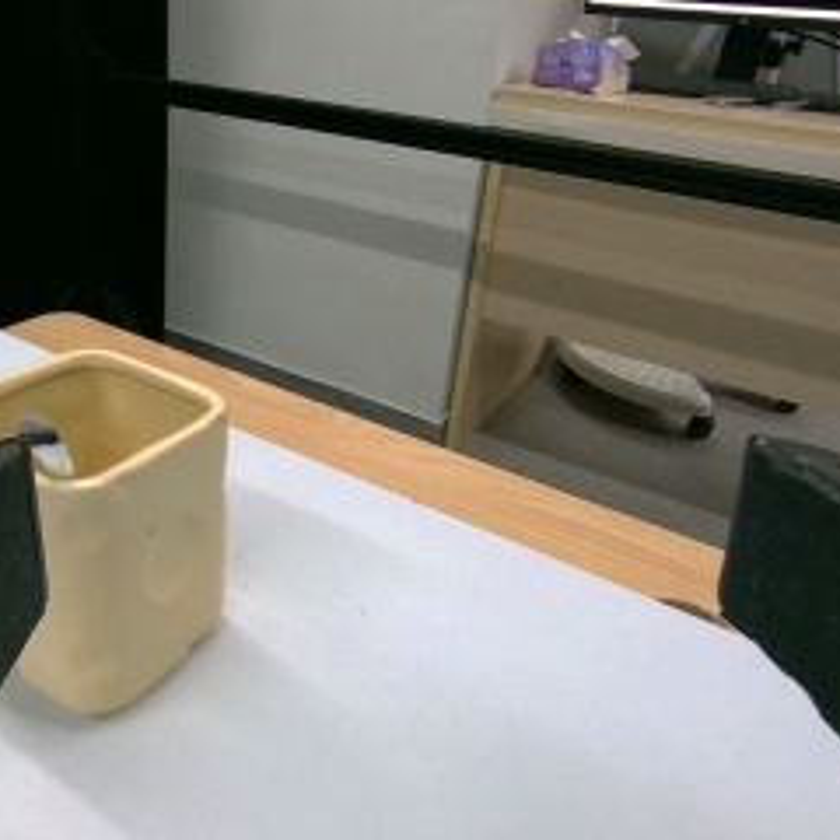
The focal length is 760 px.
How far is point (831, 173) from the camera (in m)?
1.057
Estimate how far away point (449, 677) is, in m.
0.312
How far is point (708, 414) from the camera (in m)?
1.718
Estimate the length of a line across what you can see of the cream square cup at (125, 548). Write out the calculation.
Real span ~ 13.0 cm
Opposite edges: (52, 357), (171, 667)
Apparent span = sqrt((171 - 52)**2 + (667 - 357)**2) = 332 px
